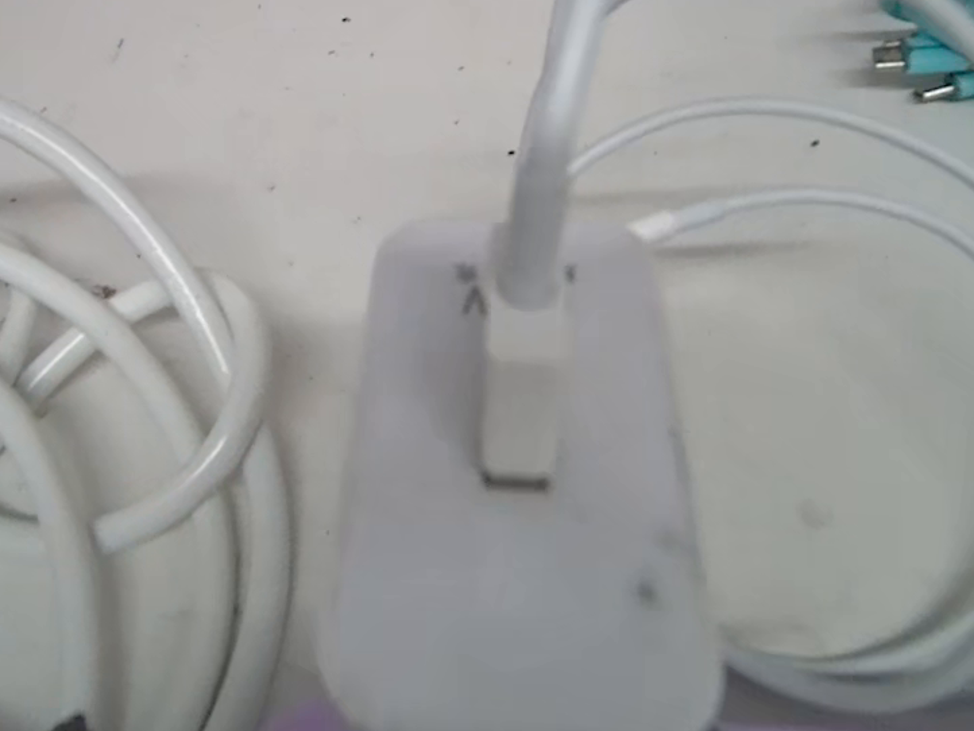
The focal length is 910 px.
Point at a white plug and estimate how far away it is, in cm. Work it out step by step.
Location: (517, 568)
Opposite edges: (322, 620), (701, 555)
Apparent size = sqrt((701 - 322)^2 + (620 - 555)^2) = 385 px
Real size ≈ 2.8 cm
Depth = focal length * real size / apparent size = 910 * 2.8 / 385 = 6.6 cm
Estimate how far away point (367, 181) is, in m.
0.237
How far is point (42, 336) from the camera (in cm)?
21.1
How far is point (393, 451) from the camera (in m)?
0.076
